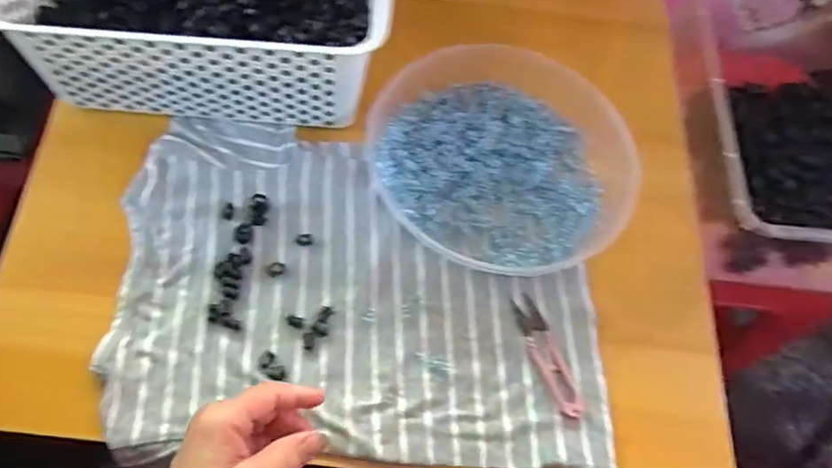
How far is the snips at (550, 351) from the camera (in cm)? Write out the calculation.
Edges: (516, 296), (577, 420)
Physical span ~ 11.0 cm
Span in the image = sqrt((577 - 516)**2 + (420 - 296)**2) = 138 px
Focal length ~ 560 px
Depth = focal length * physical span / span in the image = 560 * 11.0 / 138 = 44.6 cm
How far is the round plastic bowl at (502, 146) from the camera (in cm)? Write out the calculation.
Edges: (366, 160), (639, 160)
Physical span ~ 23.8 cm
Span in the image = 639 - 366 = 273 px
Depth = focal length * physical span / span in the image = 560 * 23.8 / 273 = 48.8 cm
